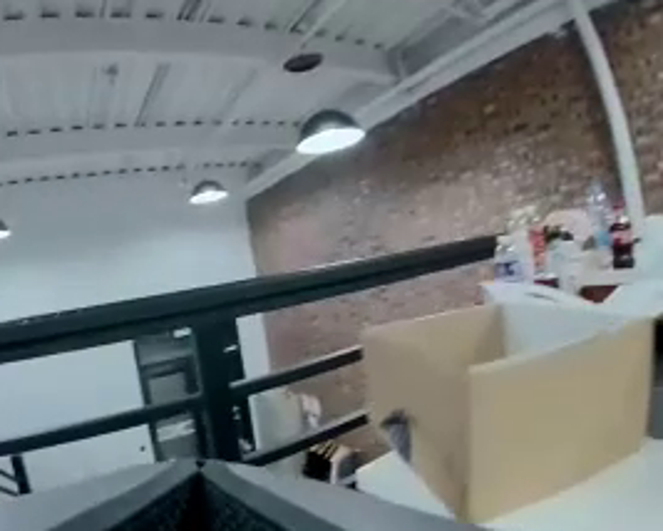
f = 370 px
The spot at (480, 323) is at a depth of fifty-eight centimetres.
Of the two, the spot at (115, 222) and the spot at (40, 112), the one nearest the camera is the spot at (40, 112).
Measured from the camera, the closer of the spot at (264, 58) and the spot at (125, 321) is the spot at (125, 321).
